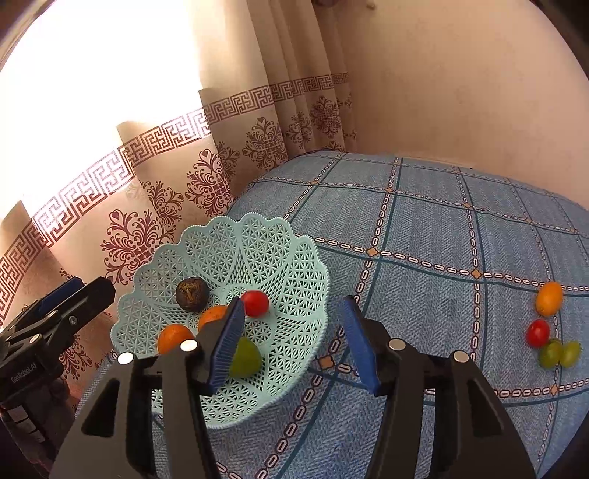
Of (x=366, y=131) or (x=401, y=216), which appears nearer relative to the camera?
(x=401, y=216)

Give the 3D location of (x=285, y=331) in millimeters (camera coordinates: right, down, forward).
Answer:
(-6, 77, 188)

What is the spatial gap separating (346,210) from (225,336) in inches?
9.72

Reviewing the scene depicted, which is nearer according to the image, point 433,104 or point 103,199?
point 103,199

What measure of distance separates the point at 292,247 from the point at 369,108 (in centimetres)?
95.2

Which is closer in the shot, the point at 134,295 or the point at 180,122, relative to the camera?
the point at 134,295

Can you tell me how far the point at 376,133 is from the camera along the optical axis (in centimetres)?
92.3

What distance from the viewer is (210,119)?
16.93 inches

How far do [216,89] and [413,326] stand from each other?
0.539 m

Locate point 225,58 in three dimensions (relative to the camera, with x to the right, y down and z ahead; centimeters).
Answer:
(-14.1, -38.9, 34.6)

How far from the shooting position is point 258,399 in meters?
0.125

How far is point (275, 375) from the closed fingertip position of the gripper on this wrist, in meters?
0.065

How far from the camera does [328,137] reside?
69.1 cm

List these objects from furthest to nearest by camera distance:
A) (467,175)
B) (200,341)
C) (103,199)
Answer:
(467,175) > (103,199) > (200,341)

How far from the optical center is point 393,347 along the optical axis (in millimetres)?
71

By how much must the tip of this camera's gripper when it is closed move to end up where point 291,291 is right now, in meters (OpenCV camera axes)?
(-0.002, 0.009, 0.079)

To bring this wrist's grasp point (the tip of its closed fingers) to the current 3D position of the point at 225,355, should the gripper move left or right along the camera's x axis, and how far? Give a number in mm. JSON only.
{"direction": "left", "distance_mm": 28}

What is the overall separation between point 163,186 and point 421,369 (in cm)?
44.2

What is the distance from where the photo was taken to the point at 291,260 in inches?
8.45

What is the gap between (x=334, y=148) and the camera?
71.4cm

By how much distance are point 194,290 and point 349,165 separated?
1.141 feet

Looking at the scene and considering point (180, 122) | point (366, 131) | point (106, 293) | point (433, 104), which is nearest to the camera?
point (106, 293)

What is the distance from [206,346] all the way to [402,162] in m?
0.452

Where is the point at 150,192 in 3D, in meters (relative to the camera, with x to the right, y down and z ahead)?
(-0.261, -0.093, 0.350)

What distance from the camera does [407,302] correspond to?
18.6 centimetres

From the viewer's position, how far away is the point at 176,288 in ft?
0.732

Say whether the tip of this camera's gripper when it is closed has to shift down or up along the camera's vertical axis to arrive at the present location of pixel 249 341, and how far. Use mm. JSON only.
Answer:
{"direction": "down", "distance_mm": 42}
